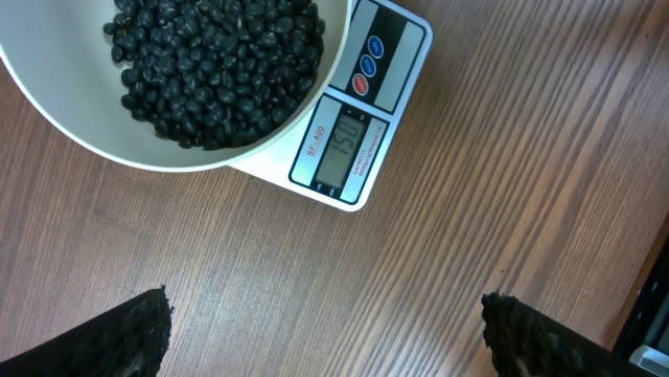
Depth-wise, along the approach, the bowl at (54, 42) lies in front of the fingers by thirteen centimetres.
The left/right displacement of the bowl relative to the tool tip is fifteen centimetres to the left.
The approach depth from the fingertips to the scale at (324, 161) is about sixteen centimetres.
